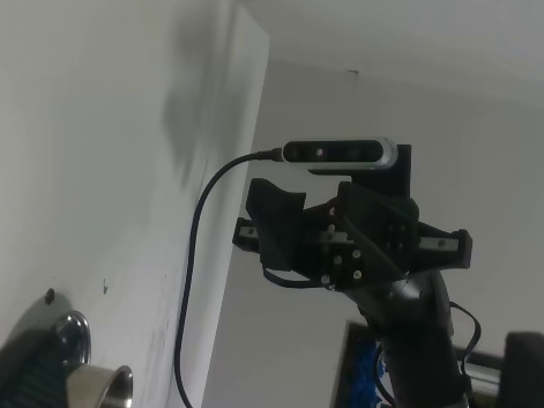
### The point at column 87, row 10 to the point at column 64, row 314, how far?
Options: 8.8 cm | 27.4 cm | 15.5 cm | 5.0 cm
15.5 cm

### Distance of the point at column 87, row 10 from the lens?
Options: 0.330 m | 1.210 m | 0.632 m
0.330 m

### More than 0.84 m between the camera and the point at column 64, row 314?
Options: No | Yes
No

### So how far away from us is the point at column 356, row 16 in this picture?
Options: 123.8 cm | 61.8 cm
61.8 cm

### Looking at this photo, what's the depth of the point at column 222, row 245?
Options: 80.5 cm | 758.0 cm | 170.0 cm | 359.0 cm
80.5 cm

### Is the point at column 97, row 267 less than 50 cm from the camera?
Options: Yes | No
Yes

